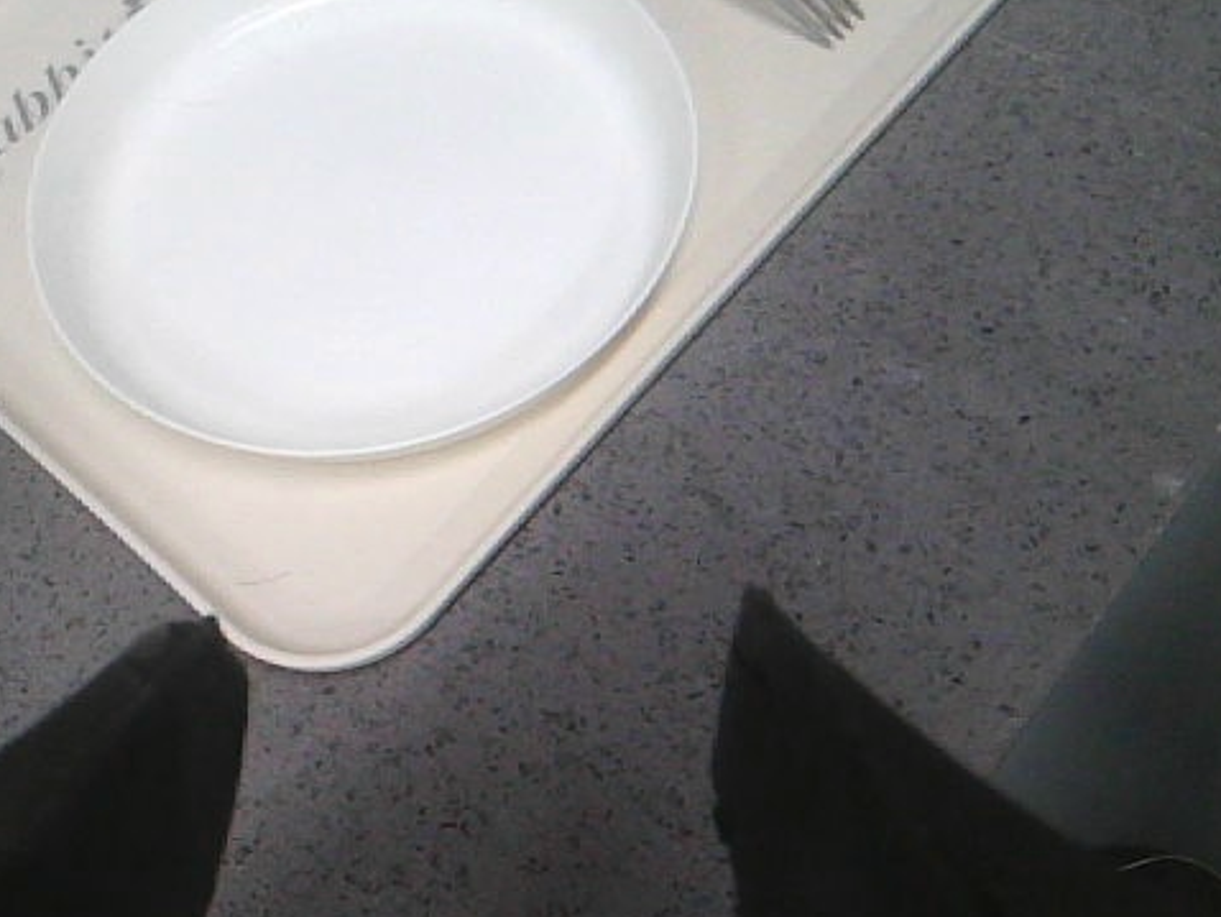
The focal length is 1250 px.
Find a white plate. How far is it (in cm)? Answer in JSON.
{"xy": [366, 182], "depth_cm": 36.1}
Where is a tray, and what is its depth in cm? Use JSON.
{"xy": [320, 560], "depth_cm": 30.8}
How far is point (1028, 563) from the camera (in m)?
0.290
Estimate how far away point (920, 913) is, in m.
0.082
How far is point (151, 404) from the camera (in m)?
0.322
